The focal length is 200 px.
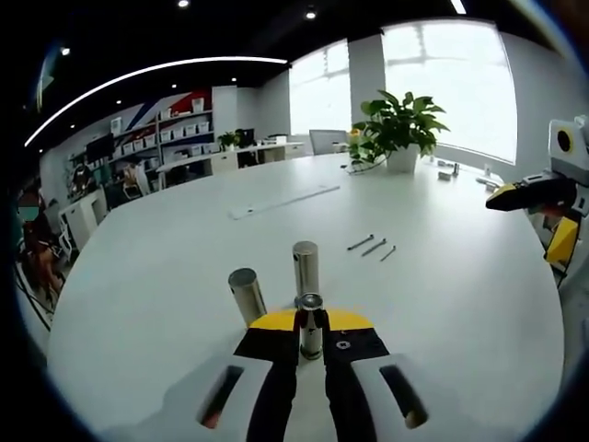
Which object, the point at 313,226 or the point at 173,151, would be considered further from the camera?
the point at 173,151

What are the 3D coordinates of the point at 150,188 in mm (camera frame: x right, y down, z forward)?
(-3647, -836, 3440)

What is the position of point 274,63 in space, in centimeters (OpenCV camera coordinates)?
(-78.8, -401.6, 363.1)

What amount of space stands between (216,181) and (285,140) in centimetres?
344.3

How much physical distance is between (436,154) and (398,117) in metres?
1.834

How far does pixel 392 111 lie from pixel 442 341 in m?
0.831

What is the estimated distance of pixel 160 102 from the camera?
10.485 feet

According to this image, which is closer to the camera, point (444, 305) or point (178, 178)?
point (444, 305)

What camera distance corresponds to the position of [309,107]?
3444 millimetres

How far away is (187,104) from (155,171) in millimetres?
1952

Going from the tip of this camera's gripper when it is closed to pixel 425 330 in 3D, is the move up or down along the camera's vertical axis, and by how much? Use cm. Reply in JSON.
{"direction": "down", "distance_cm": 3.6}

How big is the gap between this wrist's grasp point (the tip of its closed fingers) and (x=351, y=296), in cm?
7.7

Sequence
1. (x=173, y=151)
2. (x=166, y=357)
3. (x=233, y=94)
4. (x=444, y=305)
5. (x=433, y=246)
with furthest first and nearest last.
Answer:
(x=233, y=94) → (x=173, y=151) → (x=433, y=246) → (x=444, y=305) → (x=166, y=357)

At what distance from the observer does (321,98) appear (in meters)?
3.110

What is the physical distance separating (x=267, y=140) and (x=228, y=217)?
12.393 feet

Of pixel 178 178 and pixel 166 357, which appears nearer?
pixel 166 357

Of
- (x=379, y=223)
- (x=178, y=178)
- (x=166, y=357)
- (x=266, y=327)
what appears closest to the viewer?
(x=266, y=327)

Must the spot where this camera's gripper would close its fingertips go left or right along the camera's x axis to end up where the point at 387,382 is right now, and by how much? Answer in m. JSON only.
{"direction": "right", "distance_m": 0.026}

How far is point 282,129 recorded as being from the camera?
4329 millimetres

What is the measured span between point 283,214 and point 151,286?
26.7cm

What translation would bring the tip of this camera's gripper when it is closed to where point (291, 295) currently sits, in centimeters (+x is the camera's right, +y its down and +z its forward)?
(-1.8, 1.3, 7.1)

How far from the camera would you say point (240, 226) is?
33.3cm

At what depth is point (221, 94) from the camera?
410.0cm

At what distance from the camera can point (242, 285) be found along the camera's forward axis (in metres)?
0.113

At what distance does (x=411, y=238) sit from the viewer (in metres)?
0.268

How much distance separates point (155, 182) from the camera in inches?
137.65

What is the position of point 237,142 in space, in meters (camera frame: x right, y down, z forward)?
(-1.173, -1.406, 3.006)
